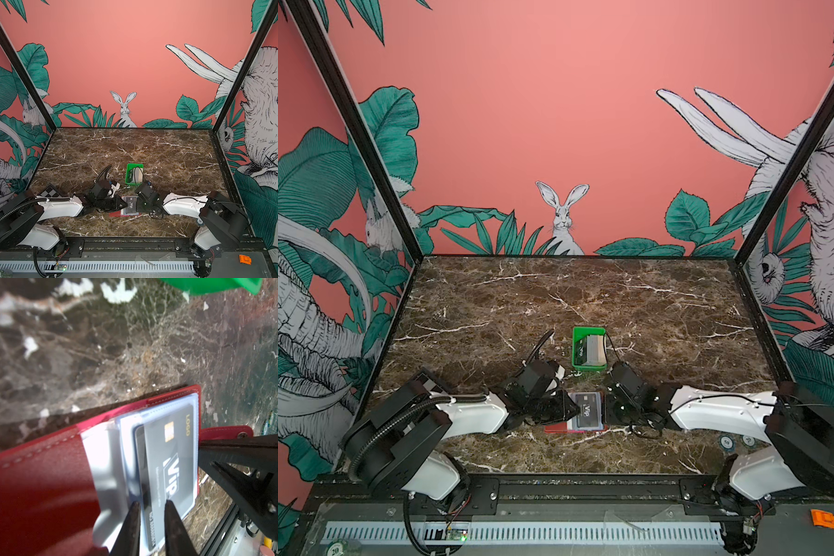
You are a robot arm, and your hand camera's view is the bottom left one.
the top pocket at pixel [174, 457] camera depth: 11.2 cm
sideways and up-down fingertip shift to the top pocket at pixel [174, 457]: Right by 1.7 cm, up by 1.4 cm
